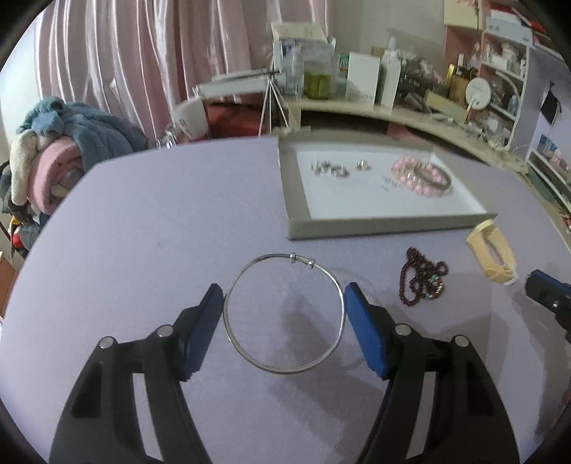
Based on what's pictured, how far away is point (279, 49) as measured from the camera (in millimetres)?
556

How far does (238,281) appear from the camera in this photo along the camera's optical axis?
175 mm

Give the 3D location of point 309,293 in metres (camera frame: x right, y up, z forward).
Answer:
(0.019, -0.047, 0.168)

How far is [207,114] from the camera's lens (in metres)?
0.542

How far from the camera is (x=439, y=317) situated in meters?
0.143

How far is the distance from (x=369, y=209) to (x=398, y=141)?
0.188 metres

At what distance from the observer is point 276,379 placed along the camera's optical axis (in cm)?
12.2

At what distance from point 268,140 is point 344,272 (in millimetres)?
274

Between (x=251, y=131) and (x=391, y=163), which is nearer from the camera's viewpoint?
(x=391, y=163)

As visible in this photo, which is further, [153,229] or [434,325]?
[153,229]

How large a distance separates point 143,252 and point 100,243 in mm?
83

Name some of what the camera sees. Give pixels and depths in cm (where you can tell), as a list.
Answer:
- grey tray (296, 200): 24.0 cm
- lavender table (161, 221): 22.4 cm
- silver bangle (284, 314)

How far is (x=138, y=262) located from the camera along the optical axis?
18.5 centimetres

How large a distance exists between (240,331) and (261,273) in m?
0.053

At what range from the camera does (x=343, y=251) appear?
0.195 meters

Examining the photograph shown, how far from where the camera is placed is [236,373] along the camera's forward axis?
12.5 cm

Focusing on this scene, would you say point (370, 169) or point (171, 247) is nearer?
point (171, 247)

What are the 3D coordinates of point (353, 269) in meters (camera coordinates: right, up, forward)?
(0.059, -0.031, 0.181)
